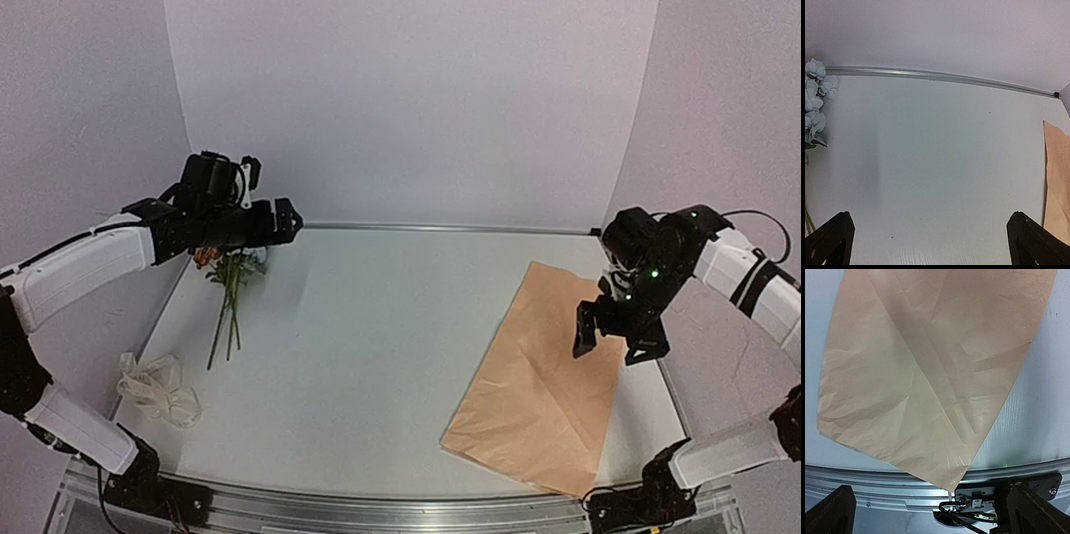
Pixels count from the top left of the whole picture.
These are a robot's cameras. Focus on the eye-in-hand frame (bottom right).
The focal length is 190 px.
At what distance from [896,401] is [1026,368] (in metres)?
0.187

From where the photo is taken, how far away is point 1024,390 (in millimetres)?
247

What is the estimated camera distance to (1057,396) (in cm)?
24.5

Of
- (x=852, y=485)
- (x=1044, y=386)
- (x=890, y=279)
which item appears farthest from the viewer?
(x=852, y=485)

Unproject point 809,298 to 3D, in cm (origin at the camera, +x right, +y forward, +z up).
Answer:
(-19.6, 21.7, 16.0)

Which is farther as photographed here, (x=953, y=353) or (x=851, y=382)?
(x=851, y=382)

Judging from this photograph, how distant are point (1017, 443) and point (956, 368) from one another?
15.3cm

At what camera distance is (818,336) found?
240mm

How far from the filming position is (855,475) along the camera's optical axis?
329 millimetres

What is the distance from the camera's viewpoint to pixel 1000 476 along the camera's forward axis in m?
0.296

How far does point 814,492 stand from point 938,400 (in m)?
0.390

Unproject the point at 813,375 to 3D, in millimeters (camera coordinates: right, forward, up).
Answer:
(-202, 264, 43)

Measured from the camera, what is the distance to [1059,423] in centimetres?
26.1

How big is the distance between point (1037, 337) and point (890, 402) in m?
0.224

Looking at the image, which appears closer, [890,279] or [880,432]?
[890,279]

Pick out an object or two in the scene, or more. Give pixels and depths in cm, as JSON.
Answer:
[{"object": "brushed metal rail", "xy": [869, 487], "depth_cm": 32.8}, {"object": "paper", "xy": [924, 374], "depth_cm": 25.2}]

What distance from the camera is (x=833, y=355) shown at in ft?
0.819

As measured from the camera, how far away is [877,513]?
359mm
